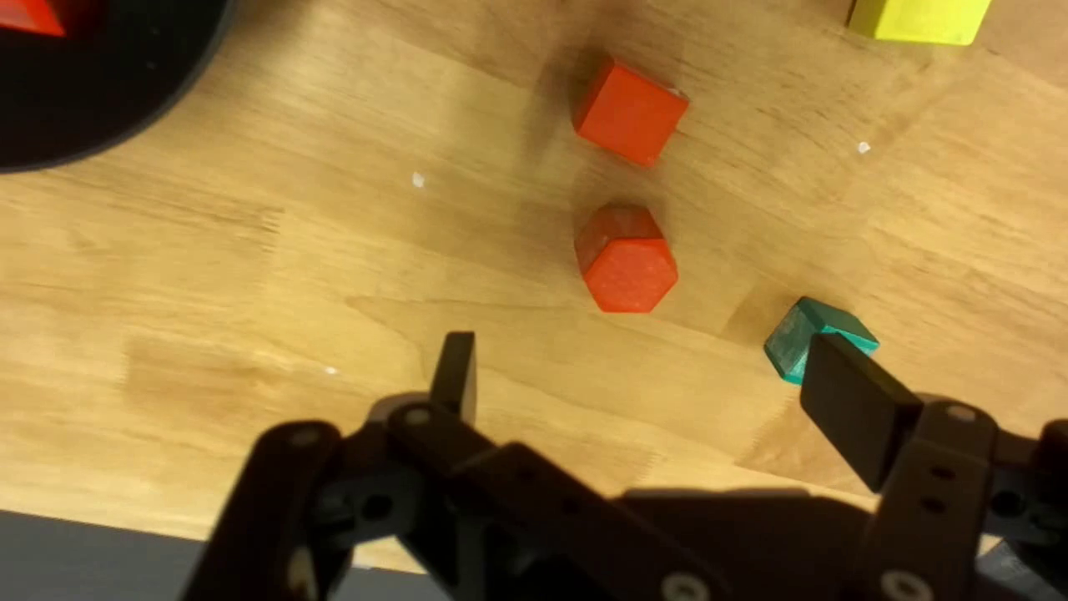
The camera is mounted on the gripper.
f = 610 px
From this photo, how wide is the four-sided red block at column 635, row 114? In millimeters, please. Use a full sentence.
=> To fit around the four-sided red block at column 635, row 114, the fingers should spread 34 mm.
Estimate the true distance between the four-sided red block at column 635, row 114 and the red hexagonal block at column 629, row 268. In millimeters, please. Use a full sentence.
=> The red hexagonal block at column 629, row 268 lies at a distance from the four-sided red block at column 635, row 114 of about 57 mm.
